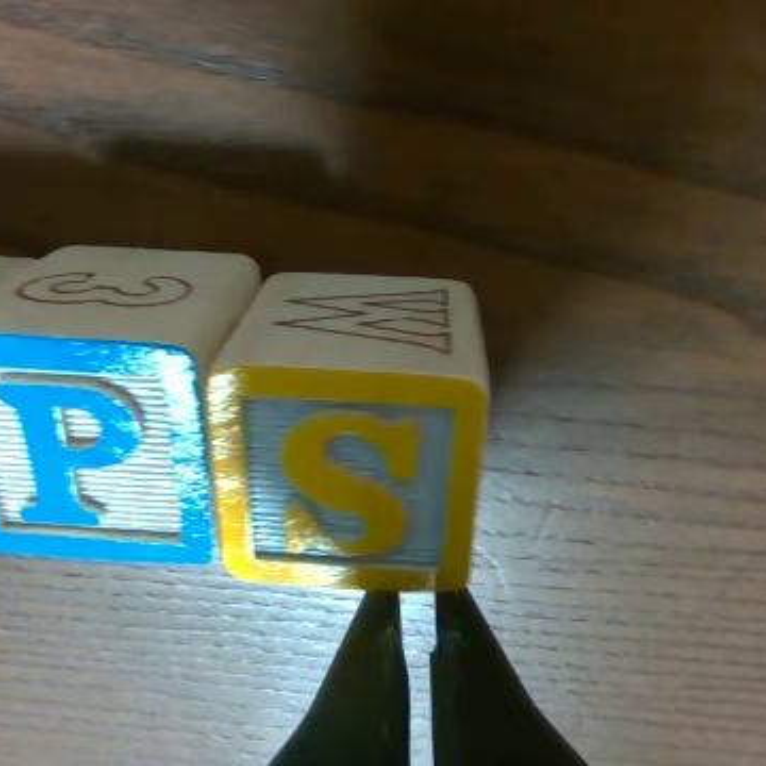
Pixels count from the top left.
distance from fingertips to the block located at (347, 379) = 4.2 cm
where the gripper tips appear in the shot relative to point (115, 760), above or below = above
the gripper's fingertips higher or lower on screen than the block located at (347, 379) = lower
